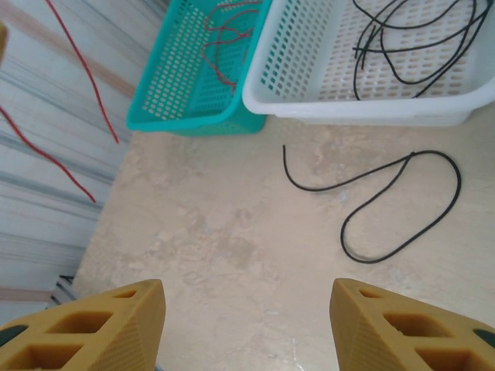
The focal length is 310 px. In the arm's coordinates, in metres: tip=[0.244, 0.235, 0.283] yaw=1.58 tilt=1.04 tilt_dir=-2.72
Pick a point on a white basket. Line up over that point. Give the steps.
White basket: at (299, 76)
Going straight down, the gripper lands at: (406, 318)
Gap right in the picture ≈ -0.067 m
Gap up in the picture ≈ 0.312 m
Picture right, in the arm's axes = (cos(yaw), sin(yaw)) = (cos(1.58), sin(1.58)) = (-0.009, 1.000)
Picture up, in the arm's axes = (-sin(yaw), cos(yaw)) = (-1.000, -0.009)
Move = gap right · picture right + gap up · picture up = -0.067 · (-0.009, 1.000) + 0.312 · (-1.000, -0.009) = (-0.311, -0.070) m
Target = tip + move = (0.244, 0.235) + (-0.311, -0.070) = (-0.067, 0.165) m
Distance to move = √((-0.311)² + (-0.070)²) = 0.319 m
Lined up before moving (within 0.02 m)? 0.319 ≥ 0.02, so no
